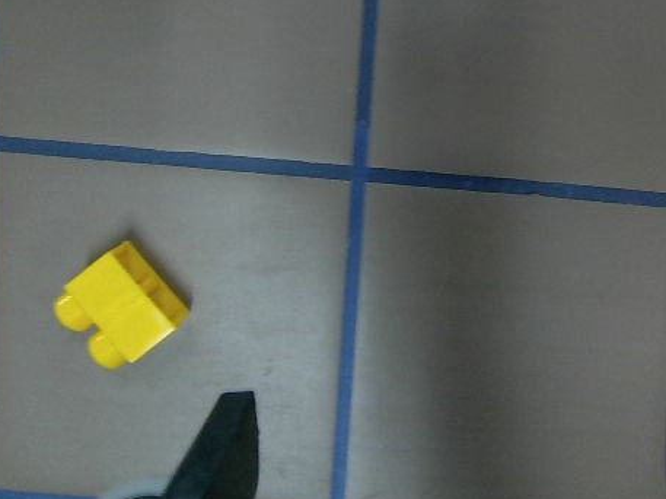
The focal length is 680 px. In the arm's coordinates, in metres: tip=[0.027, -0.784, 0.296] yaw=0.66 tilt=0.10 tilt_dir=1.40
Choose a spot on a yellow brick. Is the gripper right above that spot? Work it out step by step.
Yellow brick: at (118, 307)
Spot straight below the gripper: (405, 224)
Gap right in the image: about -0.179 m
Gap up in the image: about -0.042 m
Image right, in the arm's axes = (cos(yaw), sin(yaw)) = (cos(0.66), sin(0.66)) = (0.790, 0.613)
Image up, in the arm's axes = (-sin(yaw), cos(yaw)) = (-0.613, 0.790)
Move = gap right * image right + gap up * image up = -0.179 * (0.790, 0.613) + (-0.042) * (-0.613, 0.790) = (-0.116, -0.143) m
Goal = tip + move = (0.027, -0.784) + (-0.116, -0.143) = (-0.089, -0.927) m
Distance to move = sqrt((-0.116)^2 + (-0.143)^2) = 0.184 m
Lined up (within 0.02 m)? 0.184 >= 0.02, so no
